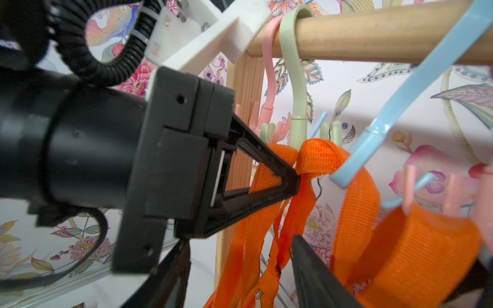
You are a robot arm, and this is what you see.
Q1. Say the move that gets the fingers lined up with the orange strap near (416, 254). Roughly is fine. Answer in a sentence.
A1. The alignment correction needed for the orange strap near (416, 254) in the end effector's frame is 9 centimeters to the right and 0 centimeters down.

